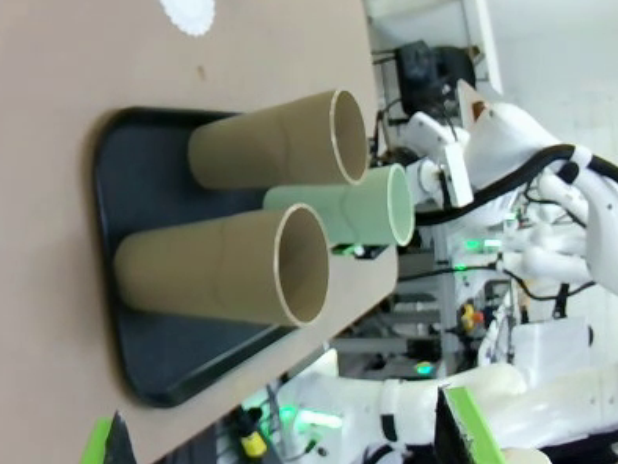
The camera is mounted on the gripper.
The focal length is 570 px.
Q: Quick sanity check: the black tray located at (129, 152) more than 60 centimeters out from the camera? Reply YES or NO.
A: NO
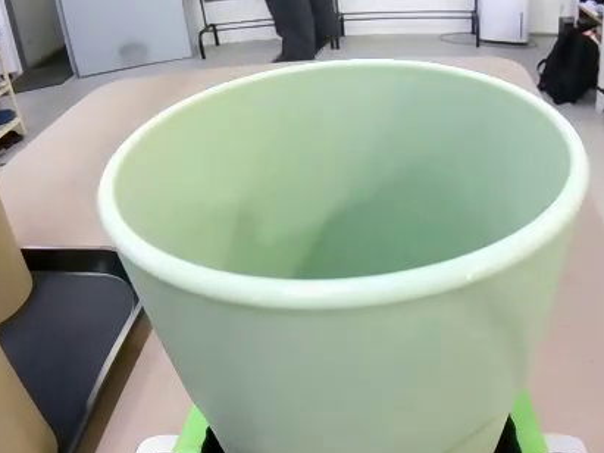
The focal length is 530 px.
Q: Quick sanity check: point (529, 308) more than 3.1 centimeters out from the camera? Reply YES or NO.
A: YES
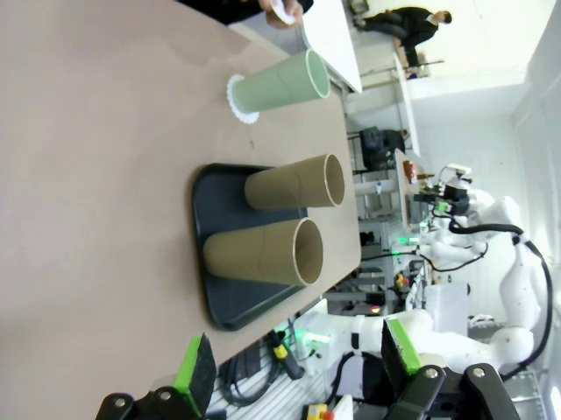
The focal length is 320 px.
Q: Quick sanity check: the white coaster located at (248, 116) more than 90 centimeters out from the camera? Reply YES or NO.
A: NO
